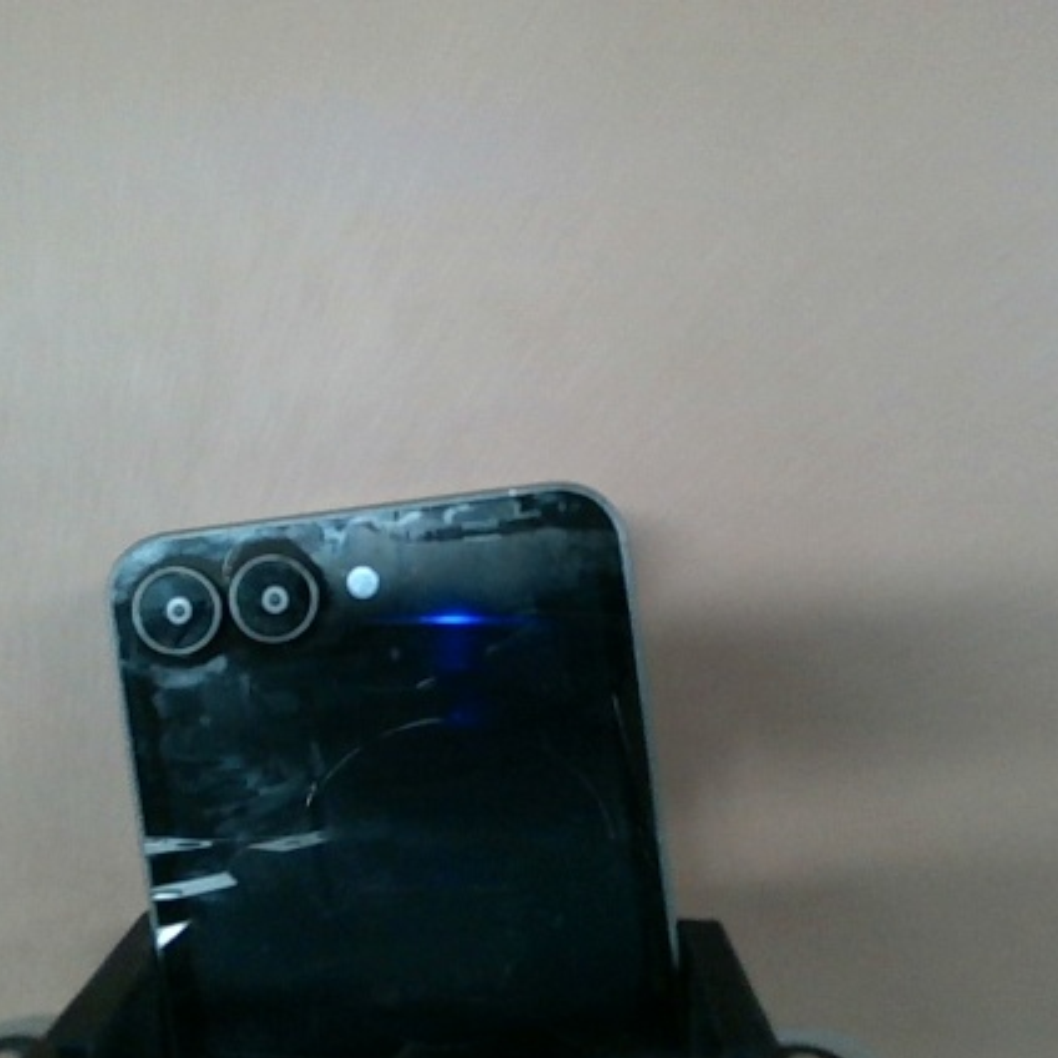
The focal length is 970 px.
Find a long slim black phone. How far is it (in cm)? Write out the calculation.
Location: (385, 699)
Opposite edges: (143, 832), (648, 765)
Size in pixels = sqrt((648 - 143)^2 + (832 - 765)^2) = 509 px
Real size ≈ 6.8 cm
Distance from the camera = focal length * real size / size in pixels = 970 * 6.8 / 509 = 13.0 cm
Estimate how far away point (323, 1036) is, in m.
0.129
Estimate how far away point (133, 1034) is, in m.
0.127
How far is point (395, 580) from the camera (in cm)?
12.8
